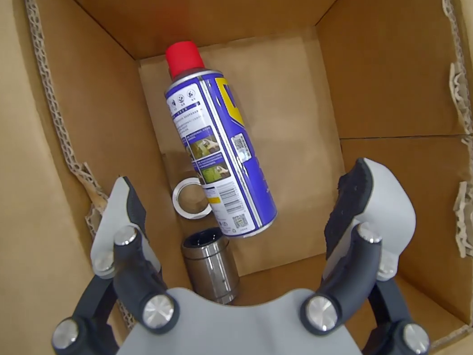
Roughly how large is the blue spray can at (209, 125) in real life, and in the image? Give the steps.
Actual size: about 19.4 cm
Edge pixels: (177, 42), (252, 235)
Size in the image = sqrt((252 - 177)^2 + (235 - 42)^2) = 207 px
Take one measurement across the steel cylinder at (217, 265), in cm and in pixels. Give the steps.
Actual size: about 4.9 cm
Edge pixels: (188, 275), (234, 261)
Size in the image = sqrt((234 - 188)^2 + (275 - 261)^2) = 48 px
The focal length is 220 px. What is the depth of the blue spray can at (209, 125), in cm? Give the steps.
Distance from the camera = focal length * actual size / size in the image = 220 * 19.4 / 207 = 20.6 cm
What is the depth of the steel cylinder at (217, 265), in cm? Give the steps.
Distance from the camera = focal length * actual size / size in the image = 220 * 4.9 / 48 = 22.5 cm
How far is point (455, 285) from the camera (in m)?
0.150
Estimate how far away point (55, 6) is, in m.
0.109
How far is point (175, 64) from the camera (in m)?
0.196
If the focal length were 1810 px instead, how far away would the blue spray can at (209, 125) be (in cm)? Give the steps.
Distance from the camera = focal length * actual size / size in the image = 1810 * 19.4 / 207 = 169.6 cm
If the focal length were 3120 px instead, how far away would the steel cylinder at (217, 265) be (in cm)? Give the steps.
Distance from the camera = focal length * actual size / size in the image = 3120 * 4.9 / 48 = 318.5 cm
